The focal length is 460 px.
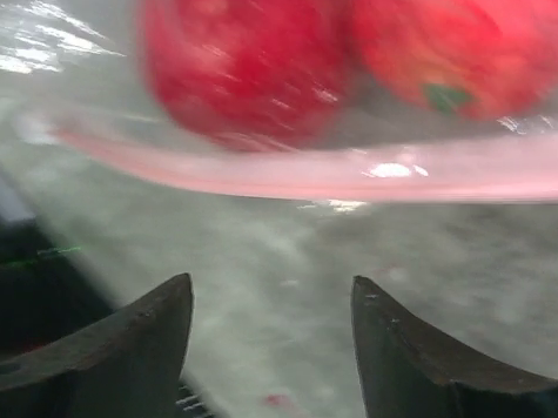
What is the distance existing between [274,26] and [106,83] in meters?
0.128

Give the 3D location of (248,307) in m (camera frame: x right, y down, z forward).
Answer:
(-0.014, 0.046, 0.213)

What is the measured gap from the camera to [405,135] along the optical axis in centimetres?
17.7

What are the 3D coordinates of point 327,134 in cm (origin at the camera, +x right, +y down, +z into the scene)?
(1.9, -3.0, 18.6)

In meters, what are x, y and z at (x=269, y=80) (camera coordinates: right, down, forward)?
(-0.003, -0.039, 0.143)

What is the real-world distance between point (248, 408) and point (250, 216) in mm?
94

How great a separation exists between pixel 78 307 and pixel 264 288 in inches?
4.61

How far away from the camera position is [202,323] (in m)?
0.224

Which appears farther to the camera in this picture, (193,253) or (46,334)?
(46,334)

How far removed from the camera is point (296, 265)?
0.201 meters

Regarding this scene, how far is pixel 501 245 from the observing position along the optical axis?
6.59 inches

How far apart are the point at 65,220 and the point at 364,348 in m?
0.194

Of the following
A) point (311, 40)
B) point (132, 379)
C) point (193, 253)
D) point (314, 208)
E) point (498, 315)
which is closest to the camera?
point (132, 379)

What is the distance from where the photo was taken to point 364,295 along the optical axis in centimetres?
12.4

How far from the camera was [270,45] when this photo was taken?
137 mm

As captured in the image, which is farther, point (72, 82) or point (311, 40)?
point (72, 82)

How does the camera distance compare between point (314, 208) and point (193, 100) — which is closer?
point (193, 100)

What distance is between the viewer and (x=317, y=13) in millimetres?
135

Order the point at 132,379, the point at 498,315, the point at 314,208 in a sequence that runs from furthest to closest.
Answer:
the point at 314,208, the point at 498,315, the point at 132,379

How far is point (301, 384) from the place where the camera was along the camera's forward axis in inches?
8.13

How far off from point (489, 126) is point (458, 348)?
0.104 m

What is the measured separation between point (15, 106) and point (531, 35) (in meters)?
0.254

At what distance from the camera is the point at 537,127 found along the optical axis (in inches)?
6.23
